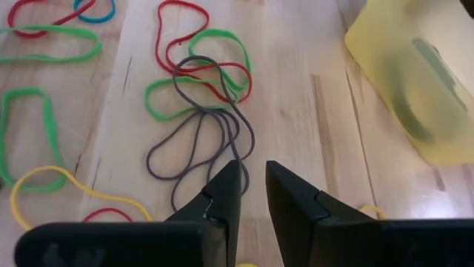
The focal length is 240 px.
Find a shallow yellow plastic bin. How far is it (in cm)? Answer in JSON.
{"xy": [428, 100], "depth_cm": 21.0}
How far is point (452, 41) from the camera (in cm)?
27.7
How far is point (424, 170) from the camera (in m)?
0.230
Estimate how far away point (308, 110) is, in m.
0.221
